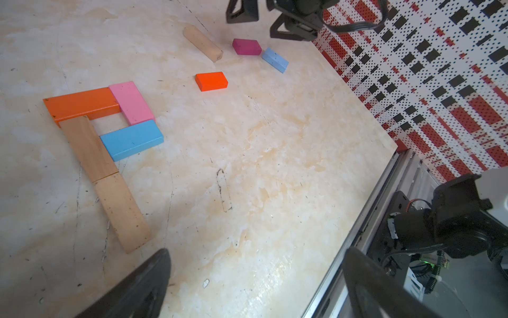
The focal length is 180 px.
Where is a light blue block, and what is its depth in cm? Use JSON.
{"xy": [274, 60], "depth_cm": 40.8}
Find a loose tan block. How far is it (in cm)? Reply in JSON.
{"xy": [202, 42], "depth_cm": 33.2}
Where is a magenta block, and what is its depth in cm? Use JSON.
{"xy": [246, 46], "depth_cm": 38.5}
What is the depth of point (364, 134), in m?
0.457
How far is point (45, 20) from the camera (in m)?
0.243
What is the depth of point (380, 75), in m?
0.516
